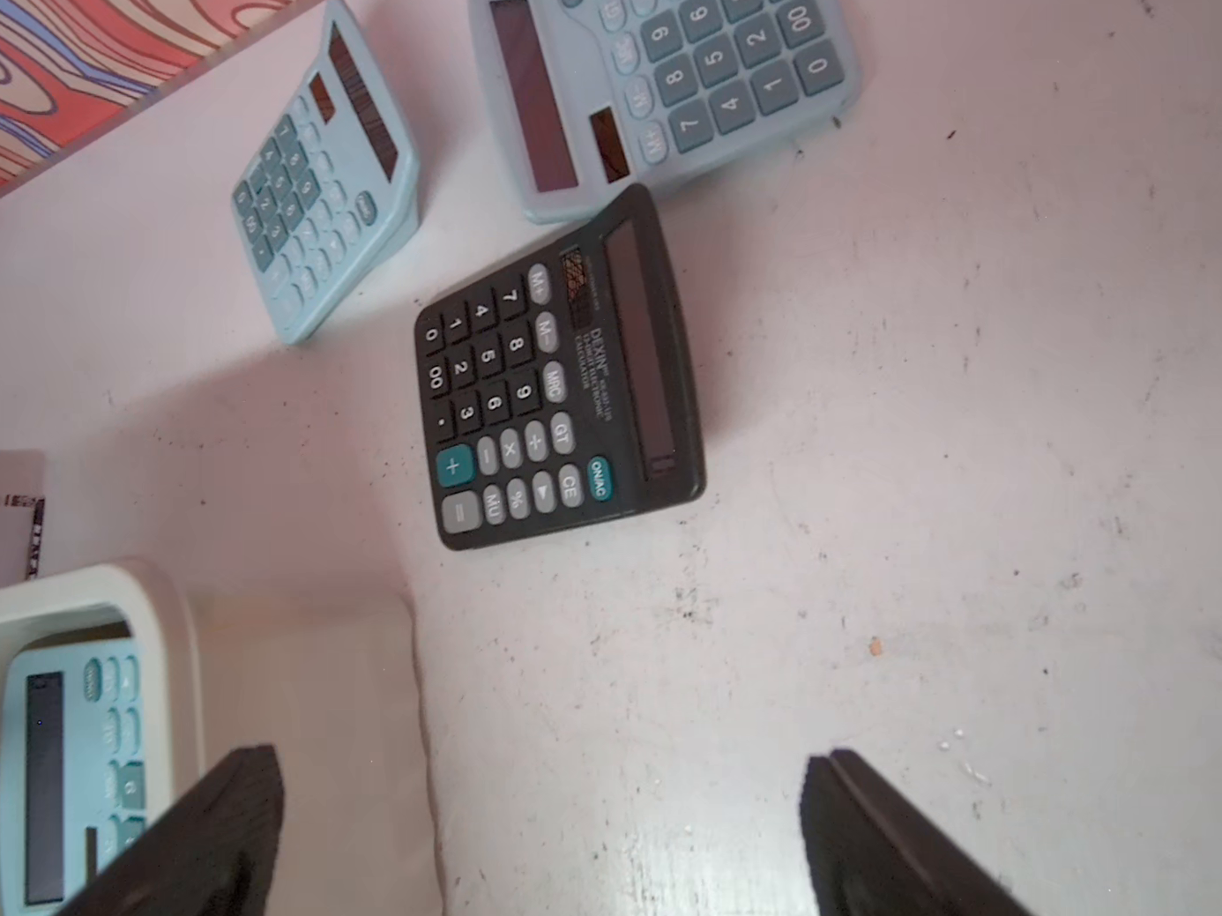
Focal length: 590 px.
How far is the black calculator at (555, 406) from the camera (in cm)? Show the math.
Actual size ≈ 11.9 cm
Endpoints: (524, 255), (581, 525)
Apparent size = sqrt((581 - 524)^2 + (525 - 255)^2) = 276 px
Depth = focal length * actual size / apparent size = 590 * 11.9 / 276 = 25.4 cm
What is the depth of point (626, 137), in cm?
26.2
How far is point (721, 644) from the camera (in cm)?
24.6
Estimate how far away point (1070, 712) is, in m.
0.197
